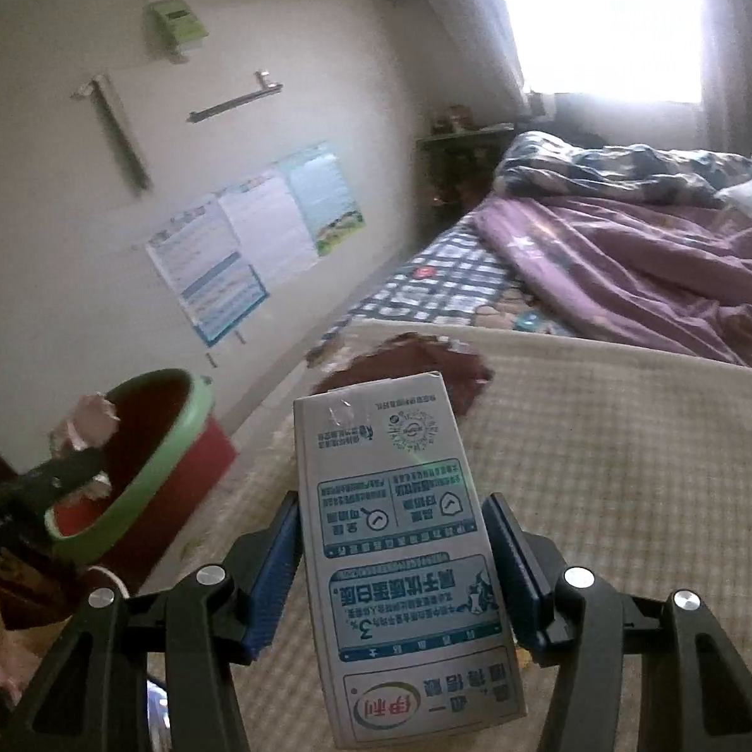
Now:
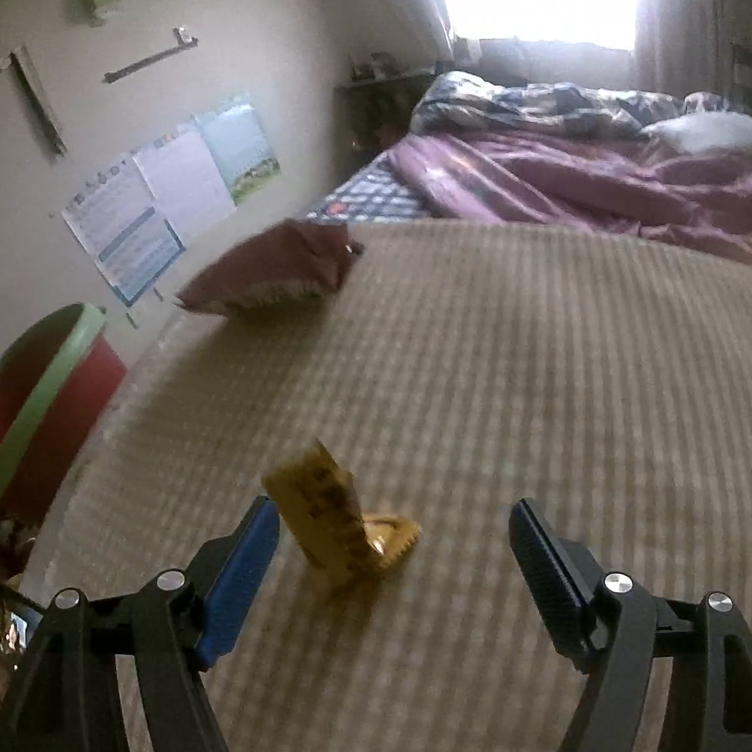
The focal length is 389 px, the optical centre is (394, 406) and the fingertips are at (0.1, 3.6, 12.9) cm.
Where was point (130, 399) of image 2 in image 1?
[246, 486]
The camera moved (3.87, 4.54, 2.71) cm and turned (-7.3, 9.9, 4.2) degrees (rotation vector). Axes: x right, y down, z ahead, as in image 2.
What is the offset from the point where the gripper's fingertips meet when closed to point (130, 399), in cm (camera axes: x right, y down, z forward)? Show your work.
Match in image 1: (246, 486)
Lens distortion: too large to triangulate
Estimated depth ≈ 25.4 cm
Right of the camera ≈ -20.7 cm
Down from the camera ≈ -0.6 cm
Offset = (right, down, depth) - fingertips = (-20.7, -0.6, 25.4) - (0.1, 3.6, 12.9) = (-20.8, -4.2, 12.5) cm
Between the fingers? no
